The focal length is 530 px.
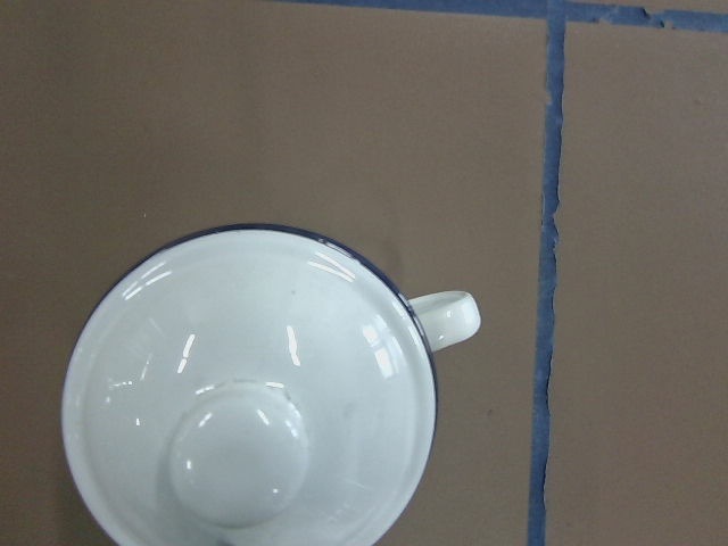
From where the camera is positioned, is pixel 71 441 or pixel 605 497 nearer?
pixel 71 441

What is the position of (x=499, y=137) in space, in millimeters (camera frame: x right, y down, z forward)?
(68, -69, 264)

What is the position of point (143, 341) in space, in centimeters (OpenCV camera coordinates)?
(-5.9, 1.8, 14.2)

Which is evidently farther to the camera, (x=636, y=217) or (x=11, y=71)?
(x=636, y=217)

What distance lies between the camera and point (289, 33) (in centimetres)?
25.1

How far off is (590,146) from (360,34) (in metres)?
0.129

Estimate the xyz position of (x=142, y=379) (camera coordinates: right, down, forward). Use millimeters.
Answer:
(-59, 27, 141)

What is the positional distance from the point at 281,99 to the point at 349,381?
158mm

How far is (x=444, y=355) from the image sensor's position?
0.875 feet

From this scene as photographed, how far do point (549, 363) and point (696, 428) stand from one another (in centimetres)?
9.1

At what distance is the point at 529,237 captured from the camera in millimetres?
268

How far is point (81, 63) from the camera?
24.2 centimetres

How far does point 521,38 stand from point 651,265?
0.134 meters

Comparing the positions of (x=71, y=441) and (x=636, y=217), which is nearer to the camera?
(x=71, y=441)

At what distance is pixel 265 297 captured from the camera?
0.145 metres

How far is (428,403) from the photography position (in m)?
0.154

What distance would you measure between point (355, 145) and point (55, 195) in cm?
14.1

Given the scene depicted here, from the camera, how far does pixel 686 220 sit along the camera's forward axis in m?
0.277

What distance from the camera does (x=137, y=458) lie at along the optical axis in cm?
13.9

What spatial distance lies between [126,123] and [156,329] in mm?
144

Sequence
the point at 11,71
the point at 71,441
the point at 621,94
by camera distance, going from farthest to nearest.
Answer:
the point at 621,94 > the point at 11,71 > the point at 71,441

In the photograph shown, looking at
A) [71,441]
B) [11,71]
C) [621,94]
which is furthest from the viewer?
[621,94]

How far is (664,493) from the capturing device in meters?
0.283
